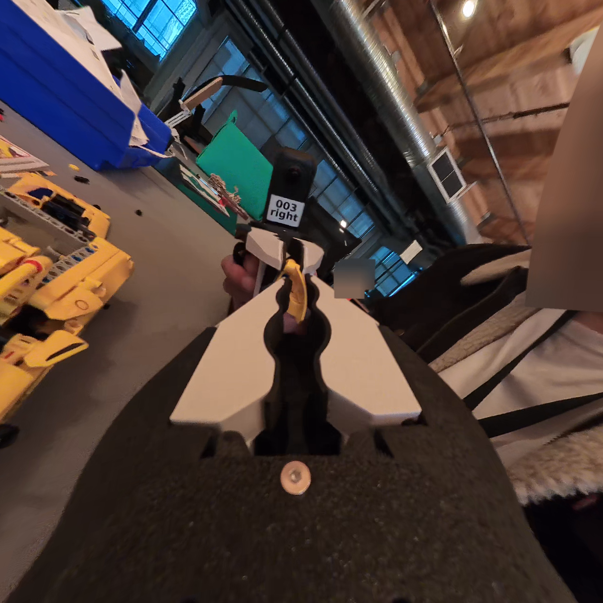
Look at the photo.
Q: i need the depth for pixel (9, 588)
In metres, please. Just the number.
A: 0.09
Q: i need the depth for pixel (89, 181)
In metres, please. Just the number.
A: 0.32
Q: From where this photo was taken, how far away is pixel (160, 34) (metres)? Just the number.
A: 4.70
Q: Depth estimate for pixel (219, 158), please. In metres, please. Just the number.
A: 1.21
Q: From where this photo was taken, how far away is pixel (455, 199) (metres)? Just the number.
A: 3.72
Q: Say the depth of pixel (386, 387). In metres, please. Just the number.
A: 0.07
Q: Report the depth value at pixel (436, 191). In metres, please. Just the number.
A: 3.78
